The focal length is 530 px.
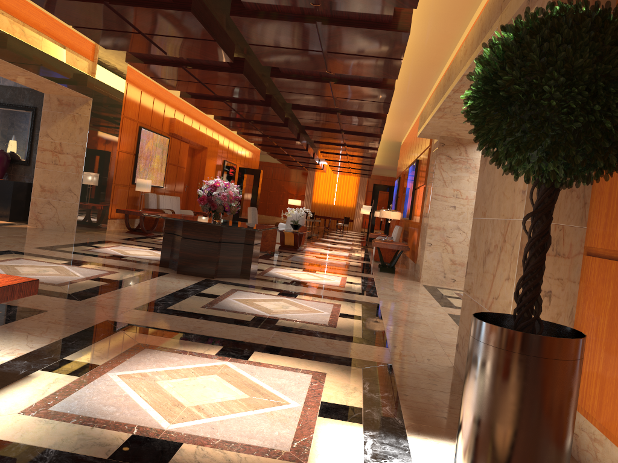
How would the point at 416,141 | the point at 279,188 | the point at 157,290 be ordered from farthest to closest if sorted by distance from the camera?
1. the point at 279,188
2. the point at 416,141
3. the point at 157,290

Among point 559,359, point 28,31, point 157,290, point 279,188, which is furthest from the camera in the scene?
point 279,188

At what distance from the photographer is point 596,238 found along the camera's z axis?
275cm

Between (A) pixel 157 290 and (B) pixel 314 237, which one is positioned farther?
(B) pixel 314 237

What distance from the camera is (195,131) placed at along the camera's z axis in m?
17.1

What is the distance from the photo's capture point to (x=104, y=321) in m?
4.25

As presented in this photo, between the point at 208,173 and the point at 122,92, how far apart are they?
7.21 m

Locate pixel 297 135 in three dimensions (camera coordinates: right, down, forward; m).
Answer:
(-0.38, -2.52, 17.99)

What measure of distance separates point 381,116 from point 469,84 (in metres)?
5.96

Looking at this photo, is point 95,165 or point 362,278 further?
point 95,165

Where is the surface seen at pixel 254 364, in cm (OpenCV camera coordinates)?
(-37, 105, 365)

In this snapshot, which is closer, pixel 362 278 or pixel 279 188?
pixel 362 278

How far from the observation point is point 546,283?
9.69ft

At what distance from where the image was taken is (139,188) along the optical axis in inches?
477

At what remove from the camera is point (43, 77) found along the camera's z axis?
9.14 m

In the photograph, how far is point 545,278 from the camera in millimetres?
2955

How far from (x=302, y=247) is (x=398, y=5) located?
32.2ft

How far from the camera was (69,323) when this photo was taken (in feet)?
13.4

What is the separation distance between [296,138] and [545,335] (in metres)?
16.2

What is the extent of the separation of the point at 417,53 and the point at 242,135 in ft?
31.6

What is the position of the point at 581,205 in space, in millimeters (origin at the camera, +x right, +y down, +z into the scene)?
(1498, -23, 2939)

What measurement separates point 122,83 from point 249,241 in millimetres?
6513

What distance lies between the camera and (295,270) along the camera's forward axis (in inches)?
362
